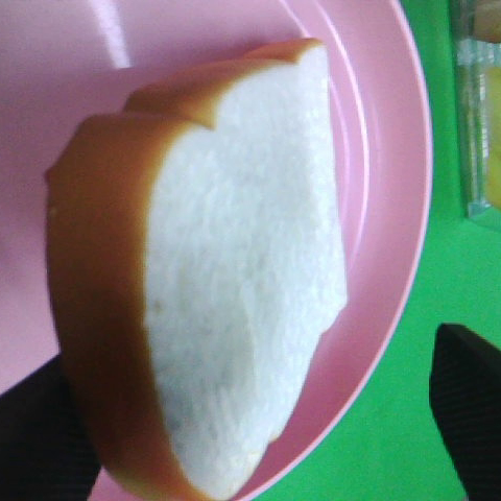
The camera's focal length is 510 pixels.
So in this shot, is the orange-brown crust at (101, 180) right or left of the bread slice at (187, 412)? -> left
The orange-brown crust at (101, 180) is where the plate at (31, 67) needs to go. Does it have to move closer to the camera or farther from the camera? -> closer
To bring the plate at (31, 67) to the bread slice at (187, 412), is the motion to the right or to the left in the image? -> right
To bring the plate at (31, 67) over to the orange-brown crust at (101, 180), does the robot need to move it down or up in the image? -> down
